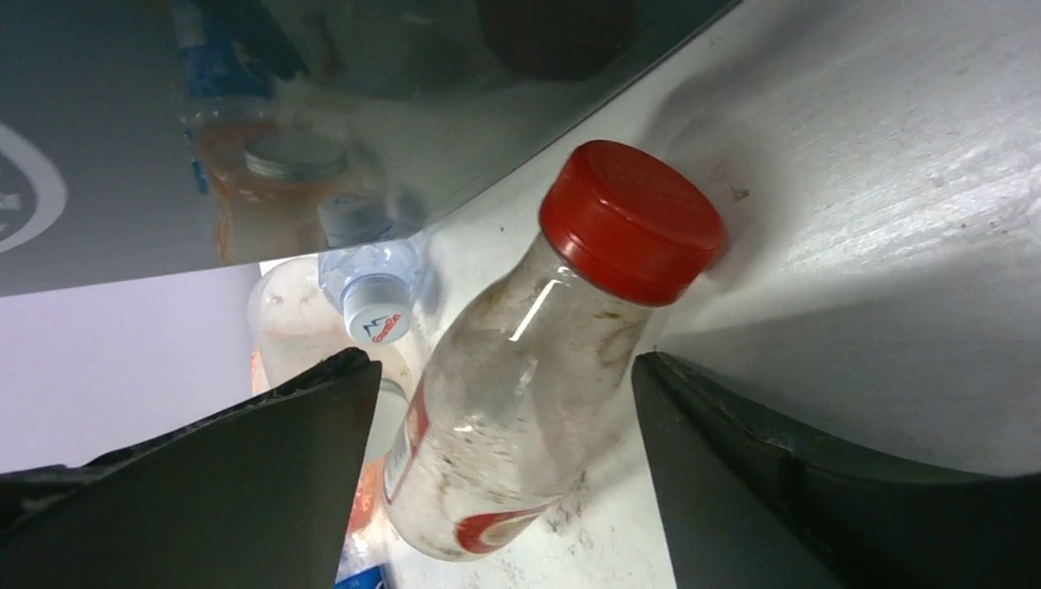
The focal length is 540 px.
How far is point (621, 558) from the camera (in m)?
0.175
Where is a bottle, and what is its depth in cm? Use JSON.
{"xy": [500, 432], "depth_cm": 12.6}
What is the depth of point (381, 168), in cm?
15.2
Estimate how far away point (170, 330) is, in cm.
68.4
